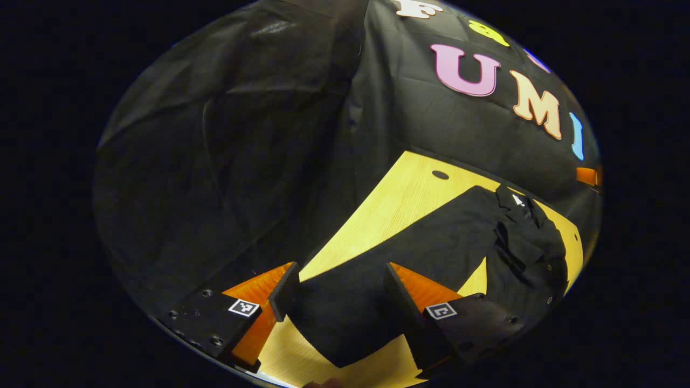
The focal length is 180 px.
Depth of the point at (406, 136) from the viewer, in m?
About 0.720 metres
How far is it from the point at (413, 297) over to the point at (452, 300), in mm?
About 27 millimetres
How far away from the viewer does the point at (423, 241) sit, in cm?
About 22.6 centimetres
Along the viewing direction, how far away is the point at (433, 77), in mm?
About 485 millimetres
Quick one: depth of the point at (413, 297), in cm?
About 8.4 centimetres
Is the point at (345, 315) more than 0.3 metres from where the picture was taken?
No
